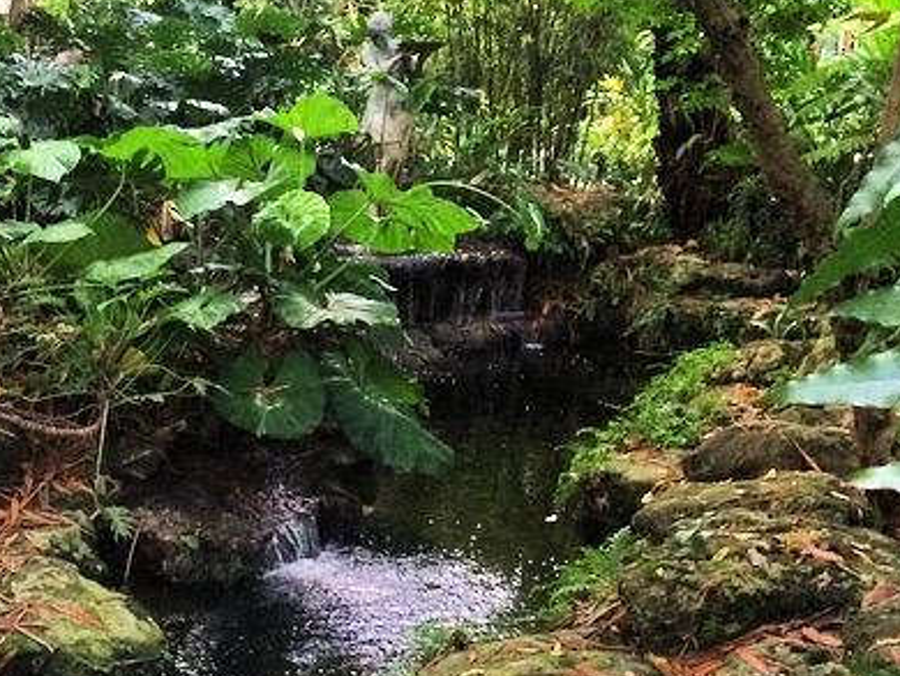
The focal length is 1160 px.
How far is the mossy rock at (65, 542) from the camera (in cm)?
366.0
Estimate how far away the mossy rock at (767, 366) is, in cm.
545.3
